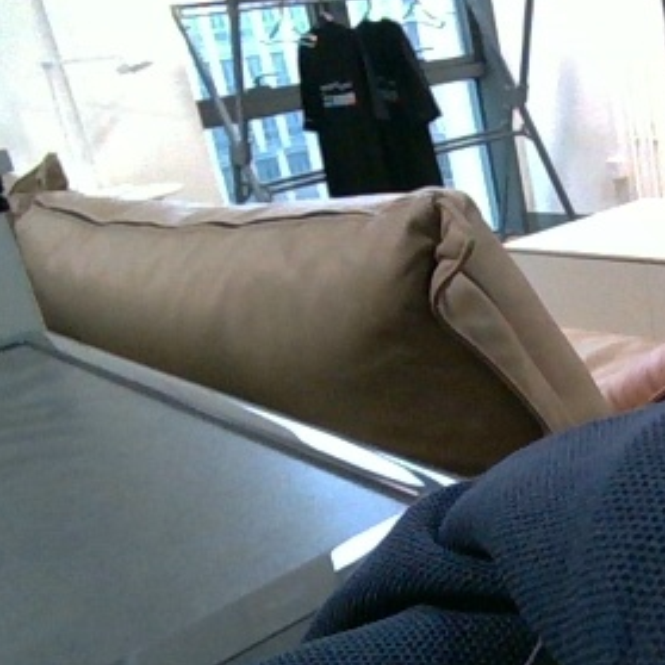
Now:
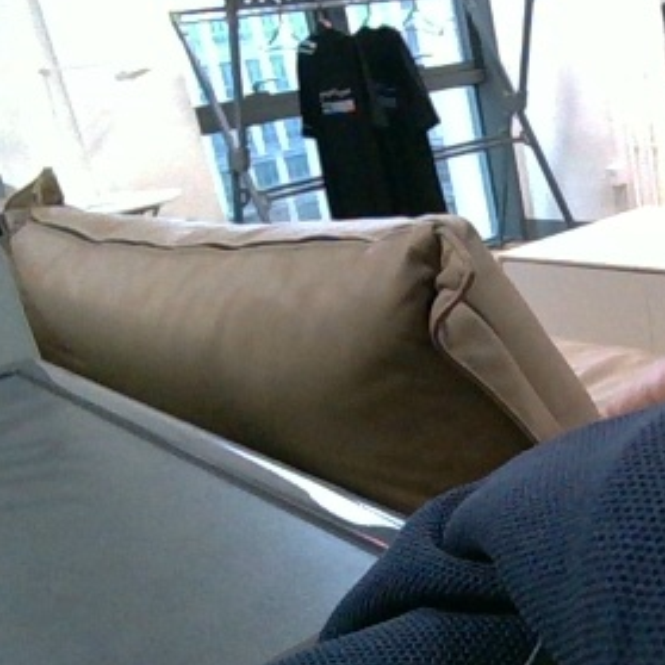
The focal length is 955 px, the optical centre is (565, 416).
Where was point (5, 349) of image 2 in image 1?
[13, 320]
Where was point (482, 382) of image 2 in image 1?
[482, 352]
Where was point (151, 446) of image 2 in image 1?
[157, 404]
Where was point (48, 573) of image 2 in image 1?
[59, 514]
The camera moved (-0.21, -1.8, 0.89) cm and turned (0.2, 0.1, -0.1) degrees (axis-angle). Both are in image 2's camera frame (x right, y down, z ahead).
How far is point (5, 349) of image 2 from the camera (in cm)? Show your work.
In image 1: (13, 320)
Lens distortion: too large to triangulate
Estimated depth ≈ 60.4 cm
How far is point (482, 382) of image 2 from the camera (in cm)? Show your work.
In image 1: (482, 352)
Lens distortion: small
With the camera's turn undone = (482, 352) rotated by (-0.2, -0.1, 0.1) degrees = (480, 355)
Parallax in y = 355 - 382 = -27 px
Pixels from centre = 355 - 416 = -61 px
Depth = (focal length × move down - pixels from centre × move ahead) / parallax = (955 × (-1.8) - (-61) × 0.89) / (-27) = (-1719 - (-54.29)) / (-27) = -1664.71 / (-27) = 61.7 cm
